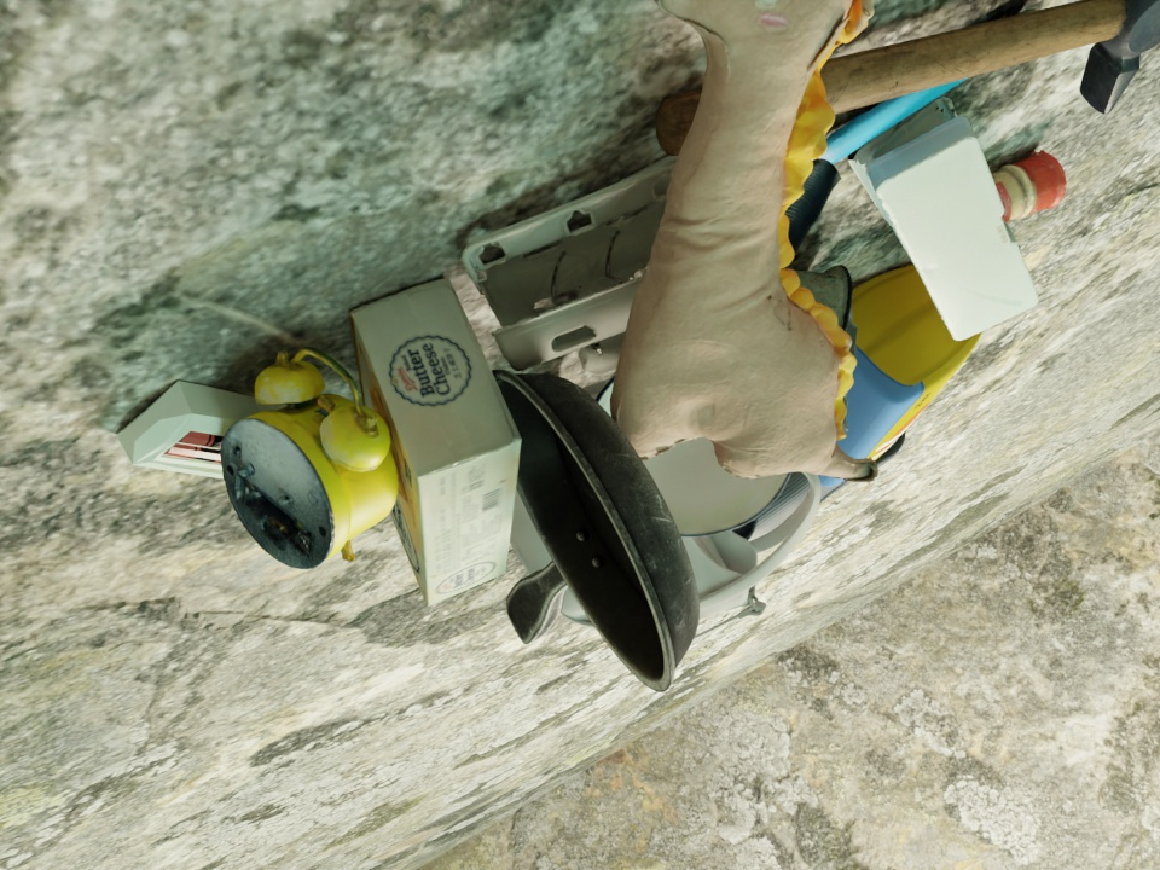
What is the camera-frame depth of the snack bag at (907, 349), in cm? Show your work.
Opposite edges: (889, 269), (889, 454)
True span across the line of sight ≈ 15.5 cm
Apparent span = 454 - 269 = 185 px
Focal length ≈ 1110 px
Distance = focal length * true span / apparent span = 1110 * 15.5 / 185 = 93.0 cm
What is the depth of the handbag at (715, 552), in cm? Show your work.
Opposite edges: (515, 626), (817, 478)
True span across the line of sight ≈ 23.0 cm
Apparent span = sqrt((817 - 515)^2 + (626 - 478)^2) = 336 px
Distance = focal length * true span / apparent span = 1110 * 23.0 / 336 = 76.0 cm
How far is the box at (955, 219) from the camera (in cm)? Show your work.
Opposite edges: (899, 123), (1013, 317)
True span across the line of sight ≈ 14.8 cm
Apparent span = sqrt((1013 - 899)^2 + (317 - 123)^2) = 225 px
Distance = focal length * true span / apparent span = 1110 * 14.8 / 225 = 73.0 cm
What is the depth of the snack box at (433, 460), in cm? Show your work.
Opposite edges: (408, 287), (485, 582)
True span across the line of sight ≈ 17.6 cm
Apparent span = sqrt((485 - 408)^2 + (582 - 287)^2) = 305 px
Distance = focal length * true span / apparent span = 1110 * 17.6 / 305 = 64.1 cm
